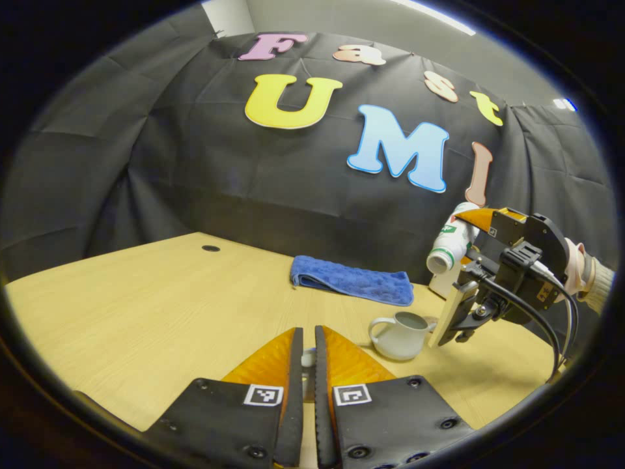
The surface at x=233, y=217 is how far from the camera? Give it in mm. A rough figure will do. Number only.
716
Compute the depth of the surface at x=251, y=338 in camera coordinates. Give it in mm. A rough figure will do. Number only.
243
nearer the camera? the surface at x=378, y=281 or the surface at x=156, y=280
surface at x=156, y=280
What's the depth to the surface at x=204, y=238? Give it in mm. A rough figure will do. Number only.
694
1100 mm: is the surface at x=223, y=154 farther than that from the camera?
No
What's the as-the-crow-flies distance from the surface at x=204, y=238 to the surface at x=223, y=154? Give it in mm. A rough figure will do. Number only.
347
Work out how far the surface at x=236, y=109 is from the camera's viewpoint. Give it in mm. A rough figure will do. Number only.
607
